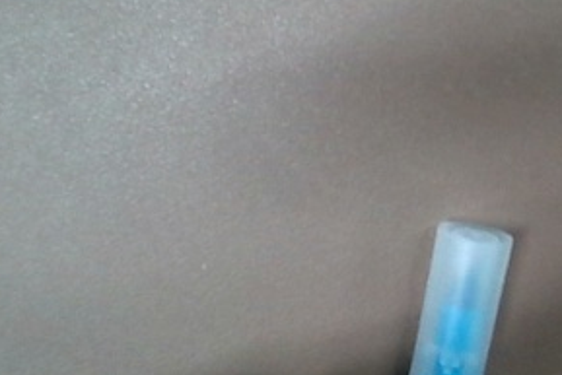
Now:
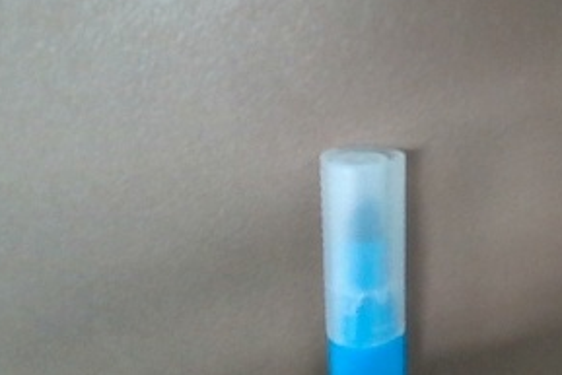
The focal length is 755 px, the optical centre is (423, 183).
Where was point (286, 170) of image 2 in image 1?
[265, 225]
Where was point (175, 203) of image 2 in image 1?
[161, 259]
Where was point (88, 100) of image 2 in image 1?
[80, 166]
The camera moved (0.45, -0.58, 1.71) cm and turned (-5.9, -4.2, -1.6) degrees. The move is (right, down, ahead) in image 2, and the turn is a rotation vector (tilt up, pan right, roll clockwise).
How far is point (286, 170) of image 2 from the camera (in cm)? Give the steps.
In image 1: (265, 225)
Lens distortion: small
Without the rotation = (265, 225) rotated by (5.9, 4.2, 1.6) degrees = (322, 144)
Parallax in x = 322 - 286 = 36 px
Pixels from centre = 322 - 423 = -101 px
Depth = (focal length * move right - pixels from centre * move ahead) / parallax = (755 * 0.45 - (-101) * 1.71) / 36 = (339.75 - (-172.71)) / 36 = 512.46 / 36 = 14.2 cm
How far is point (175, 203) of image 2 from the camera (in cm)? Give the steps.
In image 1: (161, 259)
Lens distortion: small
Without the rotation = (161, 259) rotated by (5.9, 4.2, 1.6) degrees = (222, 174)
Parallax in x = 222 - 175 = 47 px
Pixels from centre = 222 - 423 = -201 px
Depth = (focal length * move right - pixels from centre * move ahead) / parallax = (755 * 0.45 - (-201) * 1.71) / 47 = (339.75 - (-343.71)) / 47 = 683.46 / 47 = 14.5 cm
